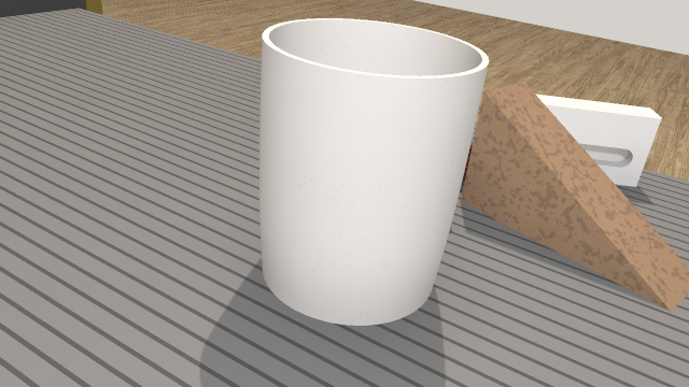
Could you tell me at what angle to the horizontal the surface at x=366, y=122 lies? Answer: Around 90 deg
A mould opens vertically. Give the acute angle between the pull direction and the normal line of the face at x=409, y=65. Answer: Around 90 deg
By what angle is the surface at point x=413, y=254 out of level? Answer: Around 87 deg
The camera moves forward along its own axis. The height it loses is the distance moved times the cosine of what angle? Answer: Around 62 deg
